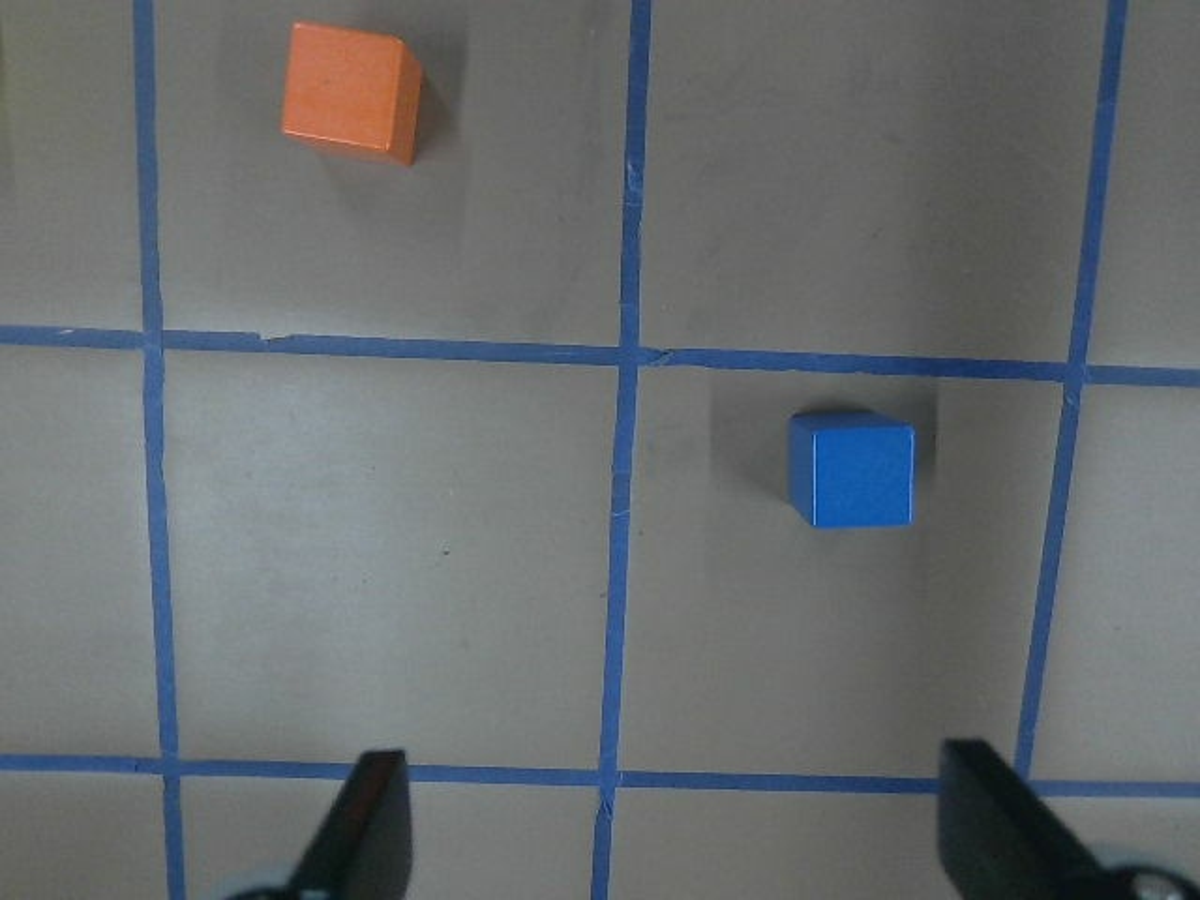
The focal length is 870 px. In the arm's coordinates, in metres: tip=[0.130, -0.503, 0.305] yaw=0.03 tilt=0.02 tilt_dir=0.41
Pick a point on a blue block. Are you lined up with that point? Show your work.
Blue block: pixel (848, 458)
Where the gripper would land: (616, 500)
Offset right in the picture ≈ 0.109 m
Offset up in the picture ≈ 0.026 m
Picture right, in the arm's axes = (cos(yaw), sin(yaw)) = (cos(0.03), sin(0.03)) = (1.000, 0.030)
Picture up, in the arm's axes = (-sin(yaw), cos(yaw)) = (-0.030, 1.000)
Move = offset right × picture right + offset up × picture up = 0.109 × (1.000, 0.030) + 0.026 × (-0.030, 1.000) = (0.108, 0.029) m
Target = tip + move = (0.130, -0.503) + (0.108, 0.029) = (0.238, -0.474) m
Distance to move = √(0.108² + 0.029²) = 0.112 m
Lined up (within 0.02 m)? 0.112 ≥ 0.02, so no
